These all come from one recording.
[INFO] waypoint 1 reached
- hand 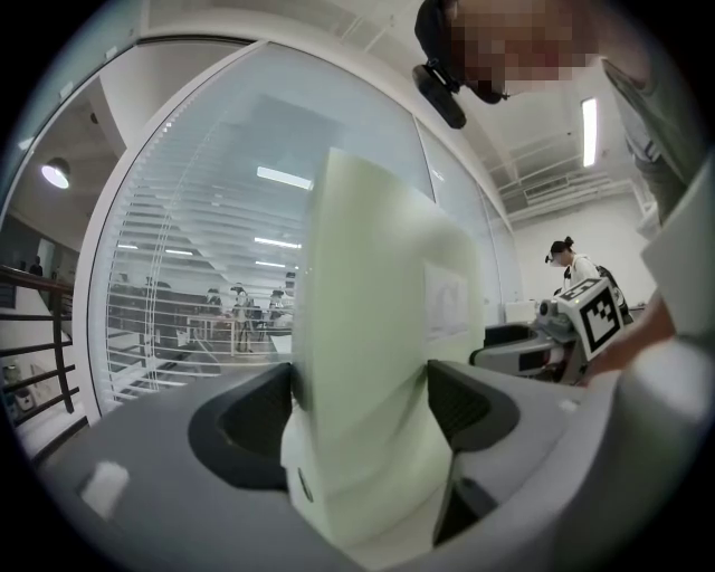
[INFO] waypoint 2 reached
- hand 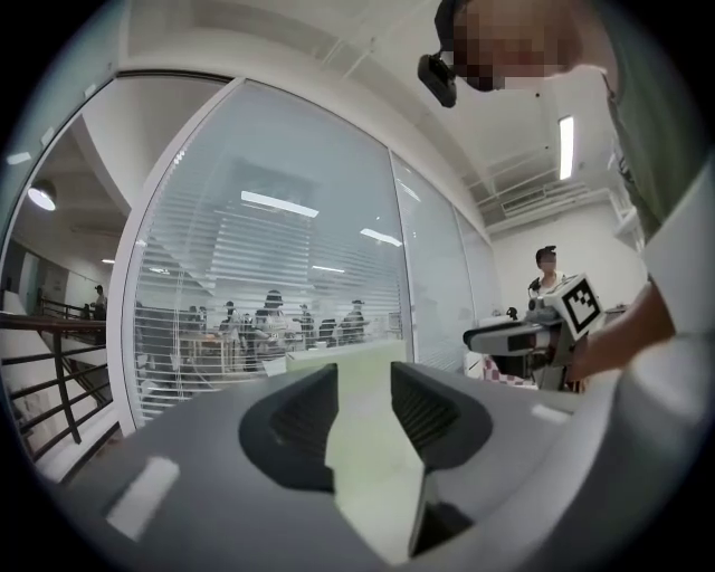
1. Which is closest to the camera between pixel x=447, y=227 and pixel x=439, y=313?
pixel x=439, y=313
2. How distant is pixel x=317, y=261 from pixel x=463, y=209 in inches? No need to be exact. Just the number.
88
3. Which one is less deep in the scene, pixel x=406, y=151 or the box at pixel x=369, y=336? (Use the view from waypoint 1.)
box at pixel x=369, y=336
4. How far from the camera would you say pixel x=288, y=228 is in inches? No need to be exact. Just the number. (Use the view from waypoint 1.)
14
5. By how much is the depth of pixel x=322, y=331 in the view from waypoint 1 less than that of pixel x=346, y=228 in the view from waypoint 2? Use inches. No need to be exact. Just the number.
24
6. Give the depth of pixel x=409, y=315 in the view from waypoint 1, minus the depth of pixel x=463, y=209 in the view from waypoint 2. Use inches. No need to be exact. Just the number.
-73
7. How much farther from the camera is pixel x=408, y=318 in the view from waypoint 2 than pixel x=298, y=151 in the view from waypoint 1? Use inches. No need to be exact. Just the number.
16
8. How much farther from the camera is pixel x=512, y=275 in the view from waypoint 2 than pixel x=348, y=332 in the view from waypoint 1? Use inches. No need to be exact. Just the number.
104
